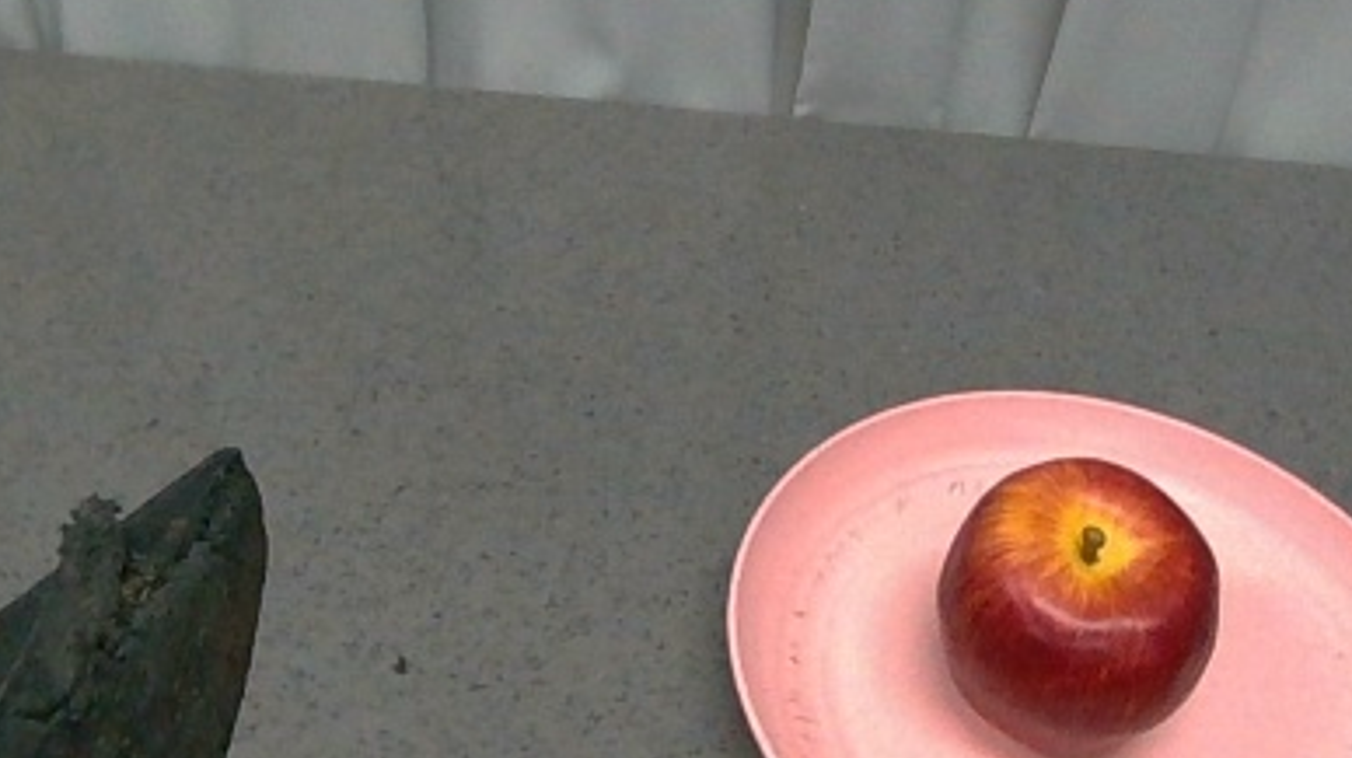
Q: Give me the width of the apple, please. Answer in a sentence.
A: Side to side, the width of the apple is about 76 mm.
